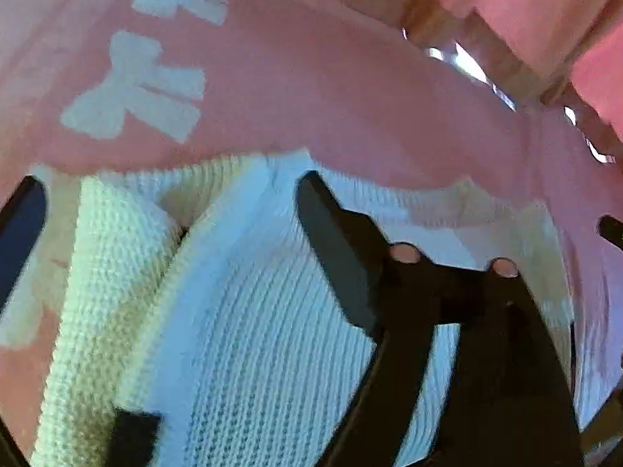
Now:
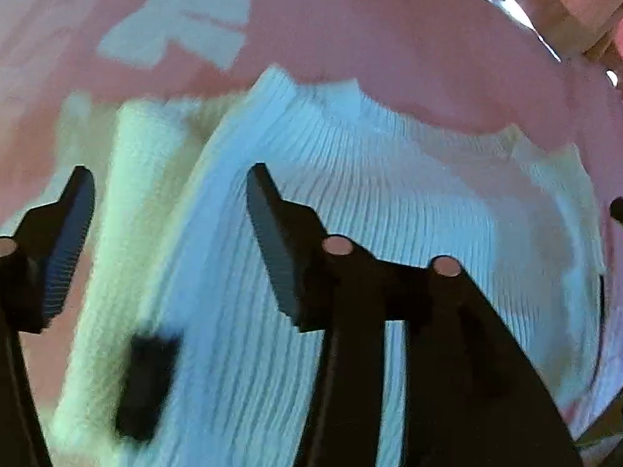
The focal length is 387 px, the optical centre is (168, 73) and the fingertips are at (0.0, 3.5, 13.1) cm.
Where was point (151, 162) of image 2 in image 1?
[113, 231]
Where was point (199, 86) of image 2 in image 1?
[156, 159]
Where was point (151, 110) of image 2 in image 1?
[113, 181]
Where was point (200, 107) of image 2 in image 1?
[158, 179]
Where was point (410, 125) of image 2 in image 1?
[363, 187]
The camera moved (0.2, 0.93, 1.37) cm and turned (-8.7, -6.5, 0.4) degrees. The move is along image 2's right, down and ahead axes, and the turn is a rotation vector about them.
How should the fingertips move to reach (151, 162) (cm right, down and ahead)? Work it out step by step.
In image 1: (113, 231)
Lens distortion: small
Corrected for the turn = (113, 231) rotated by (8.7, 6.5, -0.4) degrees = (160, 165)
Disparity in x = 160 − 151 = 9 px, too small to triangulate
Depth by eye ≈ 18.4 cm
Right of the camera = (x − centre x) × depth / focal length = (151 − 168) × 18.4 / 387 = -0.8 cm
Down from the camera = (y − centre y) × depth / focal length = (162 − 73) × 18.4 / 387 = 4.2 cm
Offset = (right, down, depth) − fingertips = (-0.8, 4.2, 18.4) − (0.0, 3.5, 13.1) = (-0.8, 0.7, 5.3) cm
If I closed now, would that point be between the fingertips? no
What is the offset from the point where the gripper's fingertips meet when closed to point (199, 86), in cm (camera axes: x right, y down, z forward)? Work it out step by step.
In image 1: (156, 159)
Lens distortion: too large to triangulate
Depth by eye ≈ 24.2 cm
Right of the camera = (x − centre x) × depth / focal length = (199 − 168) × 24.2 / 387 = 1.9 cm
Down from the camera = (y − centre y) × depth / focal length = (86 − 73) × 24.2 / 387 = 0.8 cm
Offset = (right, down, depth) − fingertips = (1.9, 0.8, 24.2) − (0.0, 3.5, 13.1) = (1.9, -2.7, 11.1) cm
If I closed now, would that point be between the fingertips? no
